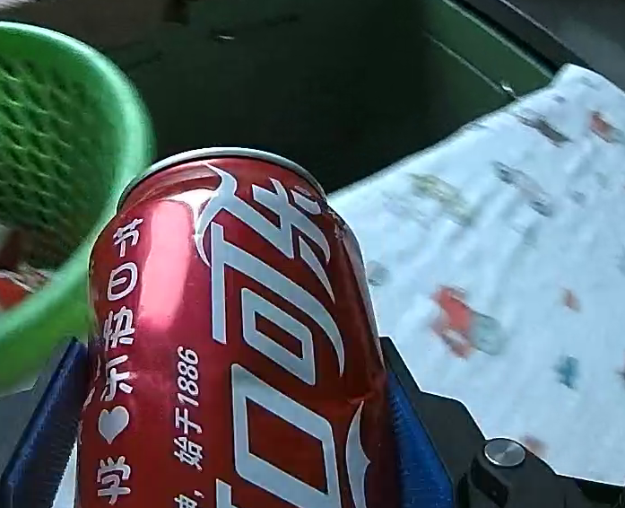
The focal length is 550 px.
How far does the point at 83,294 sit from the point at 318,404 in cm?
15.8

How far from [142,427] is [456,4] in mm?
723

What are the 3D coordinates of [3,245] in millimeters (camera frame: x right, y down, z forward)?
(-218, -3, 349)

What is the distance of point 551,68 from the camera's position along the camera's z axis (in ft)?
2.036

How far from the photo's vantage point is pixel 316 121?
822 mm

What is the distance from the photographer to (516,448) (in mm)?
84

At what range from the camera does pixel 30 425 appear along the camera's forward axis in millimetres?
82

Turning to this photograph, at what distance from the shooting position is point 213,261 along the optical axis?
3.93 inches

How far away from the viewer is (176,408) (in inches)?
3.39

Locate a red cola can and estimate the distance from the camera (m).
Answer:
(242, 433), 0.085 m

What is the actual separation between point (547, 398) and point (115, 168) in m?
0.268

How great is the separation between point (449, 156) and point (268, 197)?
26.8 cm

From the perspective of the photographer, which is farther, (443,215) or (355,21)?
(355,21)

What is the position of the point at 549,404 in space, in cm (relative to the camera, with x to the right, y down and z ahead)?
(12.1, 7.6, 25.5)

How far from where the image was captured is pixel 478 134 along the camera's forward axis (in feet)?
1.256

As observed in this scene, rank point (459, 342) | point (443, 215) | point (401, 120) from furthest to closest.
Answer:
point (401, 120), point (443, 215), point (459, 342)

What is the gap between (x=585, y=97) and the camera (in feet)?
1.516

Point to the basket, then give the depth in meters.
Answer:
(81, 100), 0.325 meters

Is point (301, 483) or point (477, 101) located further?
point (477, 101)
